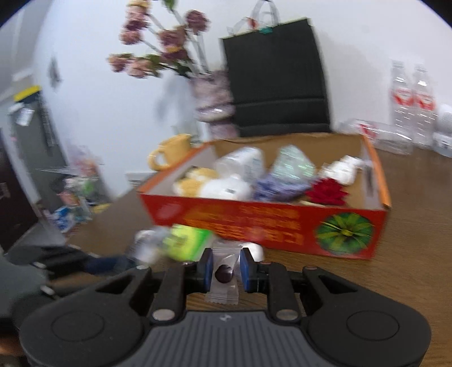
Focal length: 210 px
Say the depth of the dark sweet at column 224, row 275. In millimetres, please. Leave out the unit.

125

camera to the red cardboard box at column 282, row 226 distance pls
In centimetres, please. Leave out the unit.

21.1

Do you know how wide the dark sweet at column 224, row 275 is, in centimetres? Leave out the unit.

1.1

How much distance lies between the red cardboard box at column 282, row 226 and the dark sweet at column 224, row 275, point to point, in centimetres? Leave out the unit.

10.7

